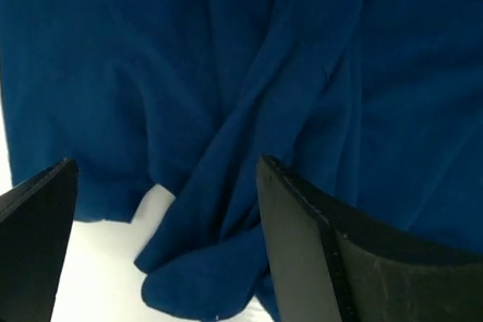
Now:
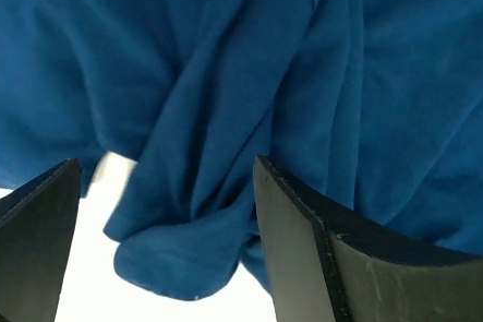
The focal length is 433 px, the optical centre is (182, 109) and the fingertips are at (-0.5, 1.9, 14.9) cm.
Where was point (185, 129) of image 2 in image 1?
[222, 164]
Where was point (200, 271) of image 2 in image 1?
[223, 290]
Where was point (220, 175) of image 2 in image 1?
[249, 201]
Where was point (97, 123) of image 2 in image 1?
[151, 159]
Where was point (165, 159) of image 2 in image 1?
[201, 192]
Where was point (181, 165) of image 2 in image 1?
[215, 195]
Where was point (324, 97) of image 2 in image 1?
[331, 148]
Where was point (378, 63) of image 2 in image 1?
[373, 131]
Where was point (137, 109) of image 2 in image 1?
[185, 150]
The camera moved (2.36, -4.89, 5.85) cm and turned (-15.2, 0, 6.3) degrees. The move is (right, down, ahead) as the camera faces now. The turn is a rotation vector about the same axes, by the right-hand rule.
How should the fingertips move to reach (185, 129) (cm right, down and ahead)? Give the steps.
In image 1: (222, 164)
Lens distortion: small
Without the rotation = (222, 164) rotated by (15.2, 0, -6.3) degrees = (222, 44)
Disparity in y = 44 - 129 = -85 px
Pixels from centre = 44 - 109 = -65 px
Depth = (focal length * move down - pixels from centre * move ahead) / disparity = (433 * (-4.89) - (-65) * 5.85) / (-85) = (-2117.37 - (-380.25)) / (-85) = -1737.12 / (-85) = 20.4 cm
Right of the camera = (x - centre x) * depth / focal length = (185 - 182) * 20.4 / 433 = 0.1 cm
Down from the camera = (y - centre y) * depth / focal length = (129 - 109) * 20.4 / 433 = 0.9 cm
Offset = (right, down, depth) - fingertips = (0.1, 0.9, 20.4) - (-0.5, 1.9, 14.9) = (0.6, -1.0, 5.5) cm
If I closed now, would that point be between the fingertips? no
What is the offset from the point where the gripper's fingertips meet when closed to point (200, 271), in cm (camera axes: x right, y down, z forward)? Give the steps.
In image 1: (223, 290)
Lens distortion: small
Without the rotation = (223, 290) rotated by (15.2, 0, -6.3) degrees = (232, 161)
Disparity in y = 161 - 271 = -110 px
Pixels from centre = 161 - 109 = 52 px
Depth = (focal length * move down - pixels from centre * move ahead) / disparity = (433 * (-4.89) - 52 * 5.85) / (-110) = (-2117.37 - 304.2) / (-110) = -2421.57 / (-110) = 22.0 cm
Right of the camera = (x - centre x) * depth / focal length = (200 - 182) * 22.0 / 433 = 0.9 cm
Down from the camera = (y - centre y) * depth / focal length = (271 - 109) * 22.0 / 433 = 8.2 cm
Offset = (right, down, depth) - fingertips = (0.9, 8.2, 22.0) - (-0.5, 1.9, 14.9) = (1.4, 6.3, 7.1) cm
If I closed now, would that point be between the fingertips? no
